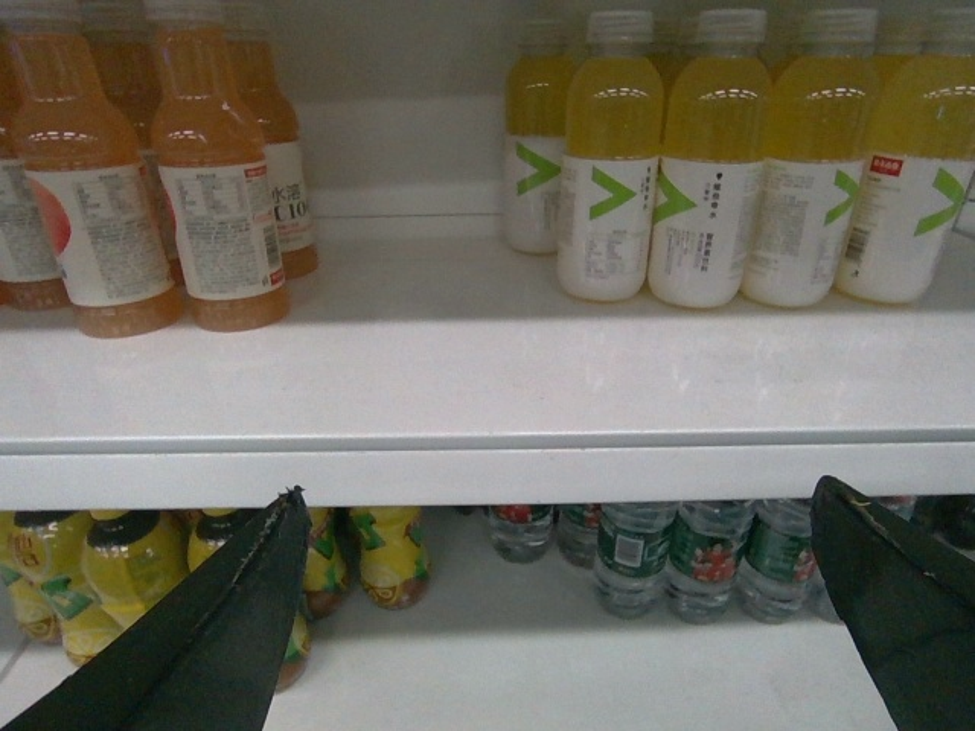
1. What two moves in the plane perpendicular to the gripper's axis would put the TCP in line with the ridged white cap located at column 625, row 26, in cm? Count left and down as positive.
[-6.9, -7.2]
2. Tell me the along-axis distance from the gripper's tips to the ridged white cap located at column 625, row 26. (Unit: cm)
35.7
